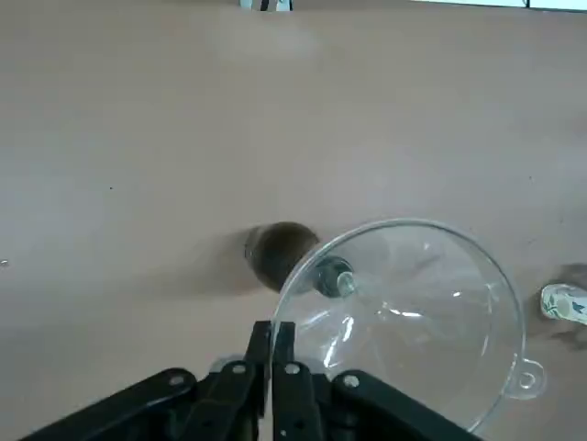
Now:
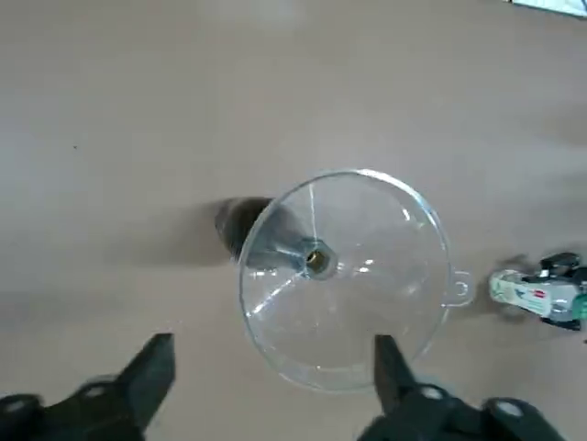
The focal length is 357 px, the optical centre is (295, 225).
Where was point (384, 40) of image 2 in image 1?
[399, 59]
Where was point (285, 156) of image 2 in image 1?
[309, 181]
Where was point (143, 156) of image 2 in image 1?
[172, 191]
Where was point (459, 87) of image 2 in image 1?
[482, 96]
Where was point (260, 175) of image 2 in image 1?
[285, 201]
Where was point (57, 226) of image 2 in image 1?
[95, 263]
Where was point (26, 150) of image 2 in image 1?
[67, 194]
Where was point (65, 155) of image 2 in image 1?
[101, 196]
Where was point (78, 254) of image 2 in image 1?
[115, 290]
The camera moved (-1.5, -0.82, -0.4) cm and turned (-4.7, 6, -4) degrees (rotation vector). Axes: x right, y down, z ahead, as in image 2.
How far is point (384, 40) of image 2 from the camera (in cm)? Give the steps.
Match in image 1: (399, 59)
Lens distortion: small
With the camera's turn undone = (399, 59) rotated by (4.7, -6, 4) degrees = (375, 34)
Parallax in x = 375 - 384 = -9 px, too small to triangulate
Estimated depth ~ 57.9 cm
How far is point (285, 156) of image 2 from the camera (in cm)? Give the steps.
Match in image 1: (309, 181)
Lens distortion: small
With the camera's turn undone = (309, 181) rotated by (4.7, -6, 4) degrees = (276, 151)
Parallax in x = 276 - 285 = -9 px, too small to triangulate
Estimated depth ~ 54.6 cm
